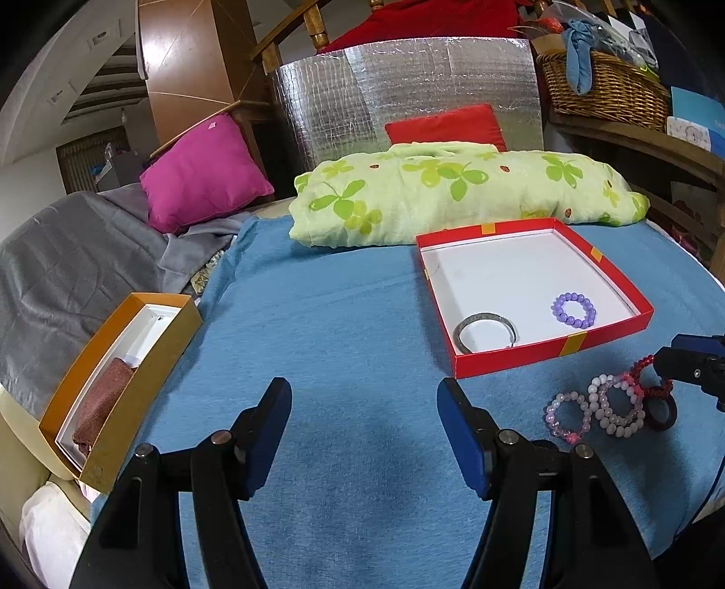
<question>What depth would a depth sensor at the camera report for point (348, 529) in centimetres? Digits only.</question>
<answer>16.2</answer>
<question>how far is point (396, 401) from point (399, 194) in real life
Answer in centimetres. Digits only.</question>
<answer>34.6</answer>
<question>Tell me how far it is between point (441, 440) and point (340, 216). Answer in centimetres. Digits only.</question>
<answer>38.3</answer>
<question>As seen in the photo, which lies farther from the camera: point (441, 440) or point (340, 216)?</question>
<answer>point (340, 216)</answer>
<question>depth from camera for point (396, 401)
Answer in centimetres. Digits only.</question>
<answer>24.0</answer>
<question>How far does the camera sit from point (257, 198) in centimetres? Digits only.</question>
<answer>76.4</answer>
